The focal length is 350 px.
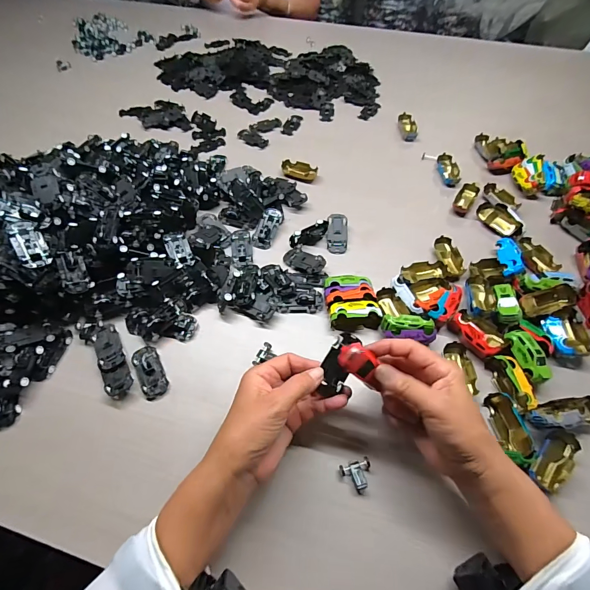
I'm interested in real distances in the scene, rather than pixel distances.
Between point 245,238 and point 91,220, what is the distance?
203mm

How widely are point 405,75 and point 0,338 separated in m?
0.911

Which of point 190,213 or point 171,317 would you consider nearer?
point 171,317

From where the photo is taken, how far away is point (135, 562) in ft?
0.881

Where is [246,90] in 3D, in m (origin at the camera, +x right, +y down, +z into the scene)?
(-0.107, -0.451, 0.766)

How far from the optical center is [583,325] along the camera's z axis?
0.432 meters

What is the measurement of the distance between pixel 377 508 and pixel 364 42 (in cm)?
103.0

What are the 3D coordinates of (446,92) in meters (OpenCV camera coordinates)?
(0.328, -0.441, 0.754)

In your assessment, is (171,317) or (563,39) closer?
(171,317)

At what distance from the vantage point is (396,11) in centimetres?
181.7

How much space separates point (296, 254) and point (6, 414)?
1.307ft

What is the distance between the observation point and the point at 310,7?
1090 mm

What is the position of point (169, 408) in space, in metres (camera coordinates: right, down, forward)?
(-0.146, 0.132, 0.405)

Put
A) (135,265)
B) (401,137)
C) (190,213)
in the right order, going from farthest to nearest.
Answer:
(401,137) → (190,213) → (135,265)

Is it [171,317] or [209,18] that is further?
[209,18]

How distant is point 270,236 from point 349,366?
0.906 feet

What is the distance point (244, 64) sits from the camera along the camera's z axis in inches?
30.52

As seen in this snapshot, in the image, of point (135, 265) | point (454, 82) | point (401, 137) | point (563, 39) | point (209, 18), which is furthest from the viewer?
point (563, 39)

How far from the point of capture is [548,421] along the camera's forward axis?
1.155ft

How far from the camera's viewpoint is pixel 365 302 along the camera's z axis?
1.446 feet

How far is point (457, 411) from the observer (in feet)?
0.935

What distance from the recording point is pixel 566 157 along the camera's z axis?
591mm

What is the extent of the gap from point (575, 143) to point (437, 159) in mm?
256
